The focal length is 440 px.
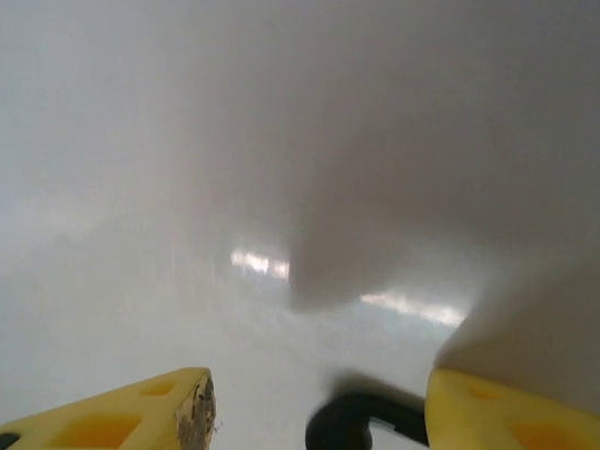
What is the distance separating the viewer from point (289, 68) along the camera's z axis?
0.249ft

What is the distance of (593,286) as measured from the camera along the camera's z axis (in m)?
0.069

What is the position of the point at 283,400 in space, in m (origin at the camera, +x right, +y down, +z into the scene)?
(-0.004, 0.047, 0.115)

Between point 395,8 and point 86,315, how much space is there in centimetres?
12.8

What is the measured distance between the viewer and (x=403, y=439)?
102 millimetres

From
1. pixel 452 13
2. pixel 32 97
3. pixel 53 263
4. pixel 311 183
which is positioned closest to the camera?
pixel 452 13

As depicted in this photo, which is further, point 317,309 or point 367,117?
point 317,309

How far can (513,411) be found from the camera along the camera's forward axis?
6.9cm

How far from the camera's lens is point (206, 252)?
104 millimetres

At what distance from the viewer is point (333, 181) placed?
81 millimetres

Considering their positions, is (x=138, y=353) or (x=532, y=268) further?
(x=138, y=353)

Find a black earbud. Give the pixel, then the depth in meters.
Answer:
(344, 433), 0.098 meters

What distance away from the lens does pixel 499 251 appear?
73 mm

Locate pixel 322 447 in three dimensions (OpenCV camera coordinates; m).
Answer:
(0.005, 0.051, 0.098)

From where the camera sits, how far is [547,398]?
0.242 ft

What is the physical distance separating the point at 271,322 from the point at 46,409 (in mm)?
144

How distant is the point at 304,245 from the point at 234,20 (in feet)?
0.144

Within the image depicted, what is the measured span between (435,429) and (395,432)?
0.019 m
